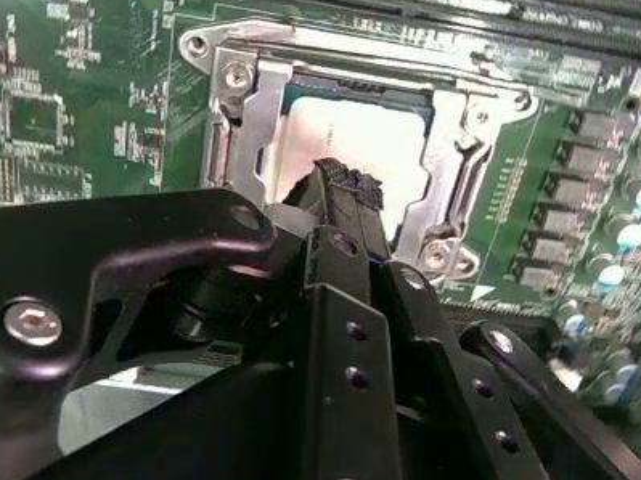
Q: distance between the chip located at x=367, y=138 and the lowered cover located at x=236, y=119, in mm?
38

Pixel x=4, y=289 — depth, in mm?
70

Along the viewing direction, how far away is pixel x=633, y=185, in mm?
197

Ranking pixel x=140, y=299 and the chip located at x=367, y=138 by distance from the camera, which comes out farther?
chip located at x=367, y=138

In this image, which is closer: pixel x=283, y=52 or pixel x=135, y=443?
pixel x=135, y=443

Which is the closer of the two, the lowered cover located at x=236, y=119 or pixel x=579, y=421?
pixel x=579, y=421

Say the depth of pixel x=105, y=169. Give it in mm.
191

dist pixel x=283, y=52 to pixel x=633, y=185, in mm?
113

